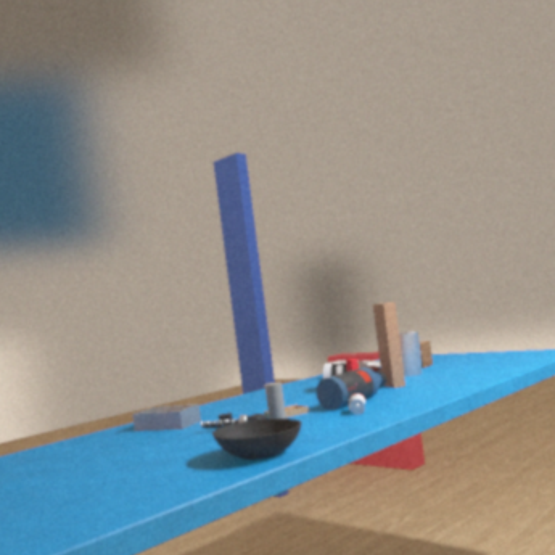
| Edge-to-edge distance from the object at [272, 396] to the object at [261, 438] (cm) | 12.1 |
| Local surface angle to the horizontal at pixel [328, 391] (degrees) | 90 |
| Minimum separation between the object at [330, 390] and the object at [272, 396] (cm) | 10.3 |
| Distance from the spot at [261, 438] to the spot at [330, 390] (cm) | 34.1 |
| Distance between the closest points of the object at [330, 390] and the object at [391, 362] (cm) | 5.3 |
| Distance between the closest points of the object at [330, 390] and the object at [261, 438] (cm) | 22.4 |
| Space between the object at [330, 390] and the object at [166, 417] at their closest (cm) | 21.3 |
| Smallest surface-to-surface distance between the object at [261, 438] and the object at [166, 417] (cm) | 23.1 |
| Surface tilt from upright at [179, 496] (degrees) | 89 |
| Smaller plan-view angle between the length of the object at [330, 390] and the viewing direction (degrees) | 40 |
